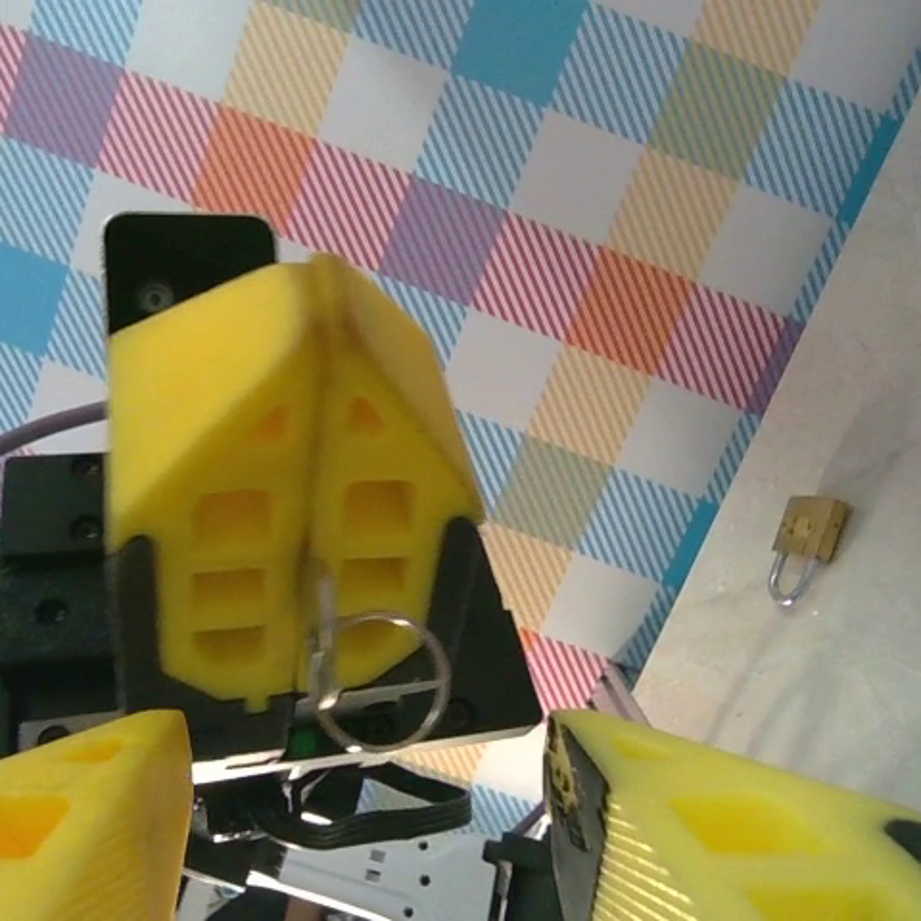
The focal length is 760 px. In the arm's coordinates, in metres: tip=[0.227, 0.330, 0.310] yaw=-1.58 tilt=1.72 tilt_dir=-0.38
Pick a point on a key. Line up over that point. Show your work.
Key: at (321, 613)
Going straight down, the gripper lands: right of the picture
Error right in the picture ≈ 0.011 m, ignoring height (the point only appears left of the landing spot because of the viewpoint)
Error up in the picture ≈ 0.012 m
Picture right, in the arm's axes = (cos(yaw), sin(yaw)) = (cos(-1.58), sin(-1.58)) = (-0.009, -1.000)
Picture up, in the arm's axes = (-sin(yaw), cos(yaw)) = (1.000, -0.009)
Move = error right * picture right + error up * picture up = 0.011 * (-0.009, -1.000) + 0.012 * (1.000, -0.009) = (0.012, -0.011) m
New position = tip + move = (0.227, 0.330) + (0.012, -0.011) = (0.239, 0.319) m
Distance to move = sqrt(0.012^2 + (-0.011)^2) = 0.016 m
Lined up to begin with (within 0.02 m)? 0.016 < 0.02, so yes
